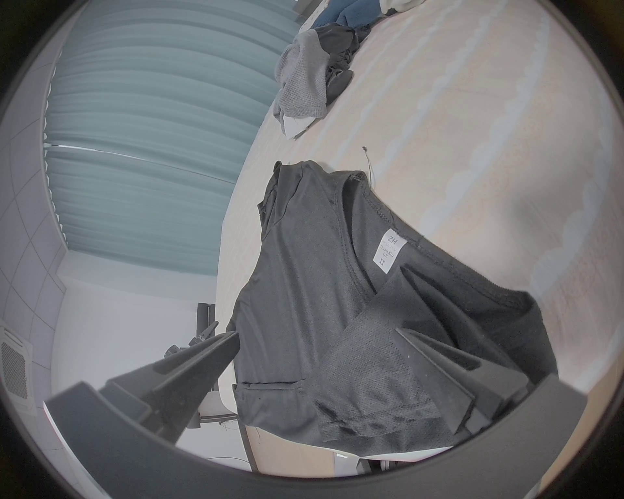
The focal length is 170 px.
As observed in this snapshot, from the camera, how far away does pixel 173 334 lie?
1.711 metres

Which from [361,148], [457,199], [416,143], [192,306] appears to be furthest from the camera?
[192,306]

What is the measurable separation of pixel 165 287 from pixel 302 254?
272.9cm

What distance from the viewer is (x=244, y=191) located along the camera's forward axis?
0.767m

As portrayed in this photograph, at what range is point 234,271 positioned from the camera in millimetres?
610

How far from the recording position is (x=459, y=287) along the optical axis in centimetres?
8.0

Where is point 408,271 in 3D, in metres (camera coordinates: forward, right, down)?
(0.109, 0.068, 0.016)

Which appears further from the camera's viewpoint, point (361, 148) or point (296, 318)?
point (296, 318)

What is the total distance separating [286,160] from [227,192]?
1556 mm

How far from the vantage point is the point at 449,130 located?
3.65 inches

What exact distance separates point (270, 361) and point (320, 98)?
0.451 meters

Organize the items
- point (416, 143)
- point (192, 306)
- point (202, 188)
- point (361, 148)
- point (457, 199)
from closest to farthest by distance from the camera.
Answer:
1. point (457, 199)
2. point (416, 143)
3. point (361, 148)
4. point (202, 188)
5. point (192, 306)

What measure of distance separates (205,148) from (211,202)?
59.7cm

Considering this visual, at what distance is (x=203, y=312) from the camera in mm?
2056

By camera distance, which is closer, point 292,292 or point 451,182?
point 451,182

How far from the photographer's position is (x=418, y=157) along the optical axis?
4.61 inches

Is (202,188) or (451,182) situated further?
(202,188)

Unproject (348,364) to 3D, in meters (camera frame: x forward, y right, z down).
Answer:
(0.122, 0.031, 0.096)

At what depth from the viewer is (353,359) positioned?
120 mm

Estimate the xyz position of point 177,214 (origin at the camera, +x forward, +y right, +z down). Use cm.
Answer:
(157.3, -151.3, -39.5)

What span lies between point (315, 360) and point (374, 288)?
0.356ft

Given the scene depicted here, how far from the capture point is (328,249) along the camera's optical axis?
0.606 feet

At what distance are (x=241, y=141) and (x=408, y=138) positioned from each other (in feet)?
5.257
